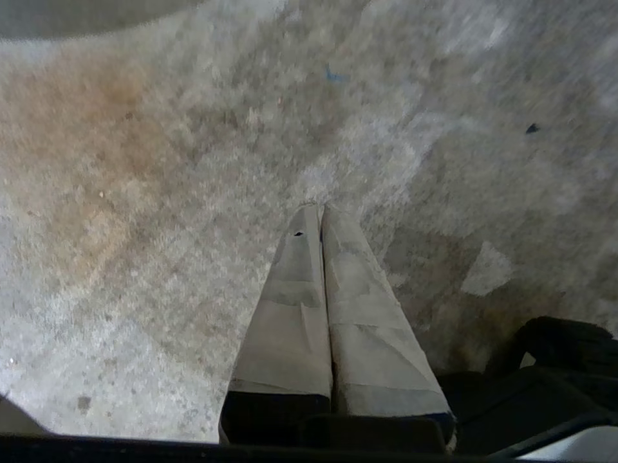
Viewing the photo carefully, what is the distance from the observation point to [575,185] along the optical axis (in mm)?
520

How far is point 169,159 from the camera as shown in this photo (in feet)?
1.608

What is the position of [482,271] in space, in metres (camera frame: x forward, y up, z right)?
(0.539, -0.051, 0.217)

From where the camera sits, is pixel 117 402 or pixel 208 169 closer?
pixel 208 169

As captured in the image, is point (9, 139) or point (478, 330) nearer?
point (9, 139)

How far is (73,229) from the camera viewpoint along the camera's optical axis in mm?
502

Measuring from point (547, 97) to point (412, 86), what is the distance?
0.156m

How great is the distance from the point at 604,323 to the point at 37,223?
29.05 inches

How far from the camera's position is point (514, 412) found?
13.33 inches

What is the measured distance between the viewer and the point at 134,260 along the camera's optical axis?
0.514 meters

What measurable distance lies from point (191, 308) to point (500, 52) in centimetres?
47.8

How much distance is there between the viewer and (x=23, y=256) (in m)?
0.507

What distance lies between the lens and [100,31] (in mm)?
457

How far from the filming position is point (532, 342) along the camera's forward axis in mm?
518

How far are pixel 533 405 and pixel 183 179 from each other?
416 millimetres

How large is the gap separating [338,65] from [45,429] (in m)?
0.629

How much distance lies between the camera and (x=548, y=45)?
0.484 m

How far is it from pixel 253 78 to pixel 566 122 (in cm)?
36.6

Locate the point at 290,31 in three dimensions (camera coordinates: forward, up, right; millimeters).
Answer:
(467, 224, -22)

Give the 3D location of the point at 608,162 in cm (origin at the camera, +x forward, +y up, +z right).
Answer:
(51.6, 8.1, 35.2)
